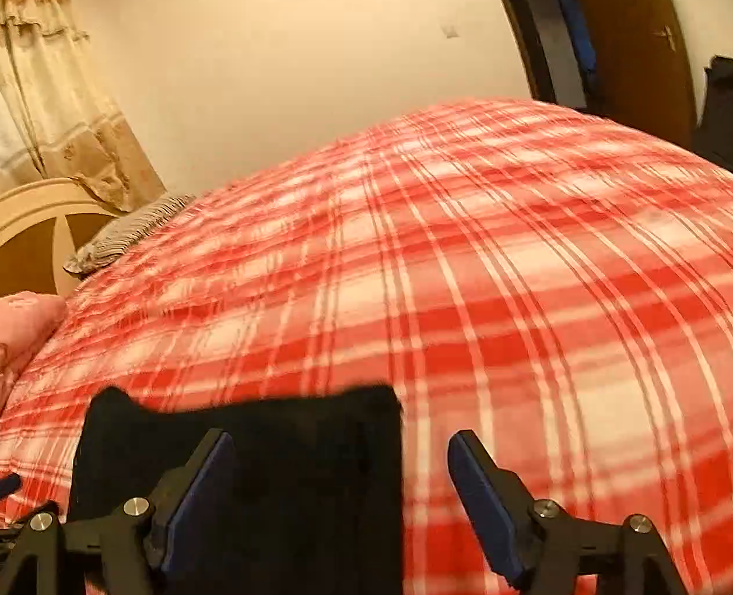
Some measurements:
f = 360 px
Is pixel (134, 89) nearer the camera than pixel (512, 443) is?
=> no
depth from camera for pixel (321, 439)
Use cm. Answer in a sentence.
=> The camera is separated from pixel (321, 439) by 21.0 cm.
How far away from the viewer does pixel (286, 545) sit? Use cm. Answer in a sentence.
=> The estimated depth of pixel (286, 545) from the camera is 16.0 cm.
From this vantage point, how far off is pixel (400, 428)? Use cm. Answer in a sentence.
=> The camera is separated from pixel (400, 428) by 20.6 cm.
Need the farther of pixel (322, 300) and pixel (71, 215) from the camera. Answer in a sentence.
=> Comparing pixel (71, 215) and pixel (322, 300), the more distant object is pixel (71, 215).
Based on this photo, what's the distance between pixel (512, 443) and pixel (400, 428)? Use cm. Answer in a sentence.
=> In the real scene, pixel (512, 443) and pixel (400, 428) are separated by 6.9 cm, point to point.
